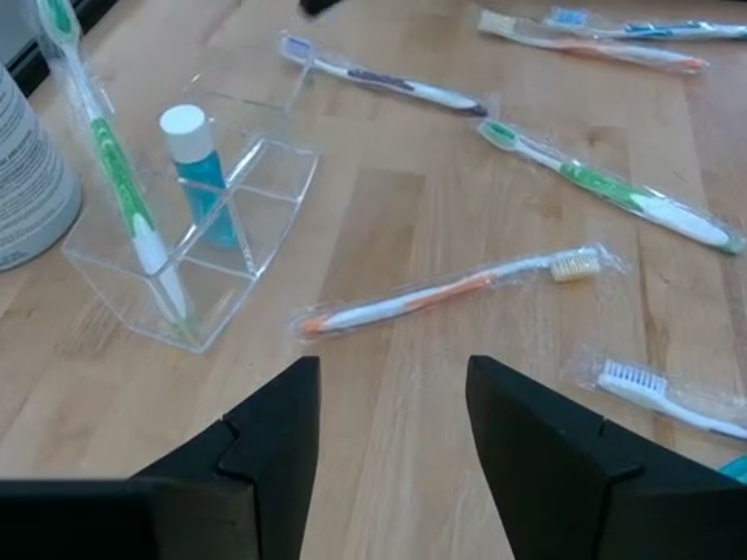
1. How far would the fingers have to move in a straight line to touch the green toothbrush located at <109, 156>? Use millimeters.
205 mm
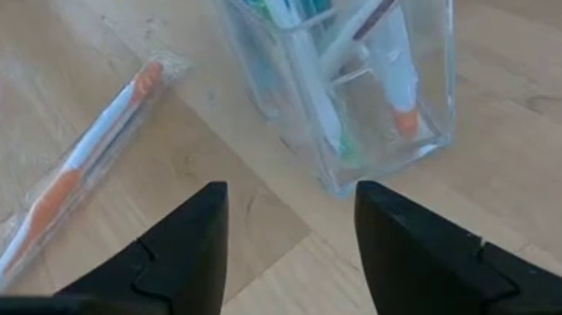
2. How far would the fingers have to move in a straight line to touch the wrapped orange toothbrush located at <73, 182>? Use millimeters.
149 mm
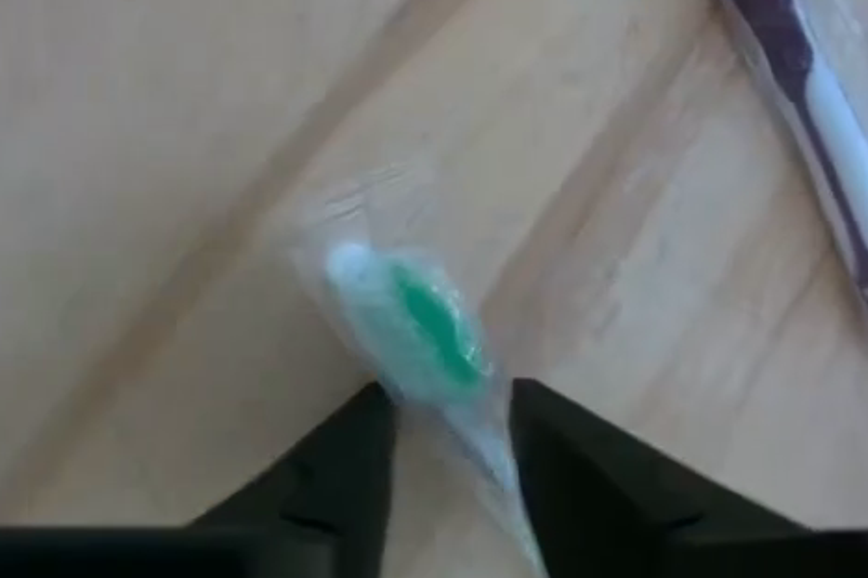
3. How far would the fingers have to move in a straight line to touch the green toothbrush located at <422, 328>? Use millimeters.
23 mm
